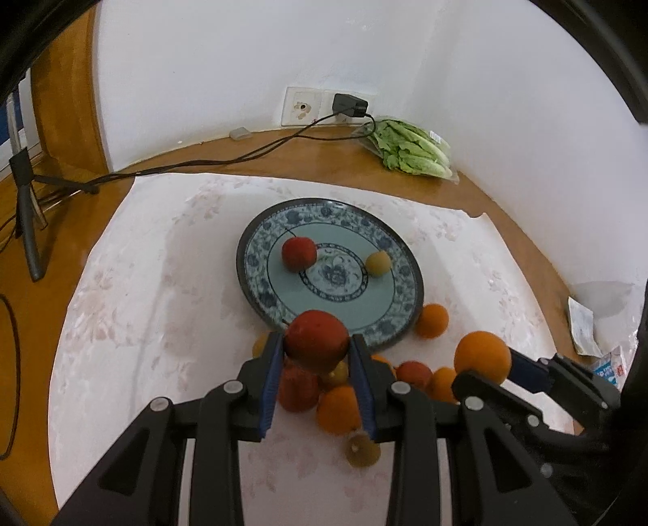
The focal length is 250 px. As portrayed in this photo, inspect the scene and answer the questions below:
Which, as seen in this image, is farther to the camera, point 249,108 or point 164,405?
point 249,108

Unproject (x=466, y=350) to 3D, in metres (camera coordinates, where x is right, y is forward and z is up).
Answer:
(0.078, 0.107, -0.037)

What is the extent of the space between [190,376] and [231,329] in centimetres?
4.9

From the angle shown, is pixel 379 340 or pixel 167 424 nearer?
pixel 167 424

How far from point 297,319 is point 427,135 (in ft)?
1.691

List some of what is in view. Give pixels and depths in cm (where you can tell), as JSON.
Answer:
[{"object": "tripod", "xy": [28, 211]}, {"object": "red apple", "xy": [317, 341], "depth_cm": 10.9}, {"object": "blue patterned plate", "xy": [259, 259], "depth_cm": 21.5}, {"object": "black cable", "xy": [203, 164]}, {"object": "small yellow-green fruit", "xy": [378, 263], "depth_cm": 22.8}]

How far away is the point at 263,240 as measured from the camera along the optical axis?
0.227m

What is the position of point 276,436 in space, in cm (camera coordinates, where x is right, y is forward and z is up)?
(-2.5, 14.1, -10.6)

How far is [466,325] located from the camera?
23.4 centimetres

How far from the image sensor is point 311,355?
10.9 centimetres

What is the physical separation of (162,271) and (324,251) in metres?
0.154

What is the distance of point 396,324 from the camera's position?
203 millimetres

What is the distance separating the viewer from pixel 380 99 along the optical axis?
0.508 m

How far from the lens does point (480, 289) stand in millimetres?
273

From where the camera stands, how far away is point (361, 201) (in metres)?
0.320

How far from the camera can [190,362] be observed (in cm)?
15.6

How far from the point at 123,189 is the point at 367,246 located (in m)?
0.329

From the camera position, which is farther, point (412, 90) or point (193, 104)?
point (412, 90)
